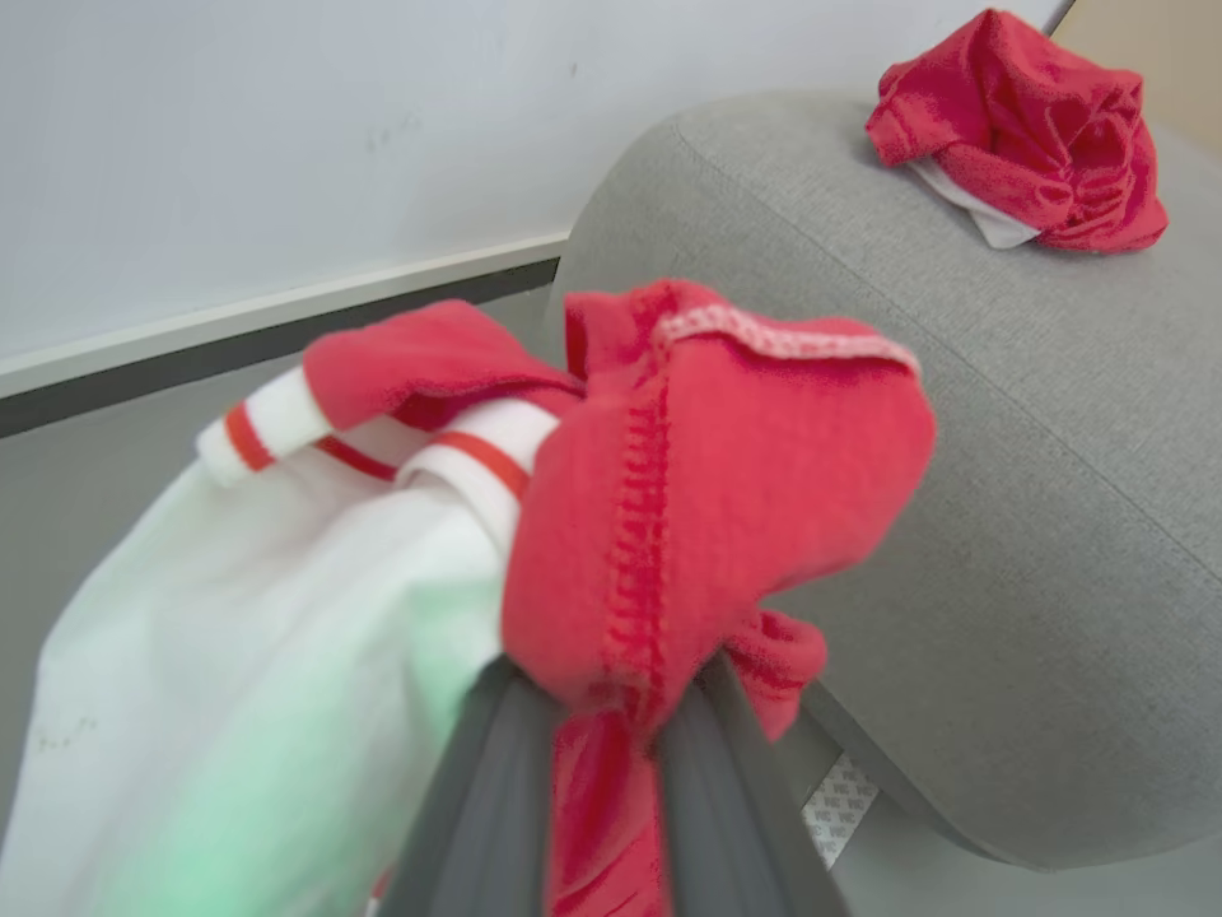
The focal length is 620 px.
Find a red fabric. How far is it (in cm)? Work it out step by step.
Pixel: (1003, 106)
Edges: (998, 207), (1070, 53)
Span in the image = √((1070 - 998)² + (207 - 53)²) = 170 px
Real span ≈ 9.2 cm
Depth = focal length · real span / span in the image = 620 · 9.2 / 170 = 33.6 cm
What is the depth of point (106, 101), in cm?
37.6
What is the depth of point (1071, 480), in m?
0.305
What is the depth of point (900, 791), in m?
0.447
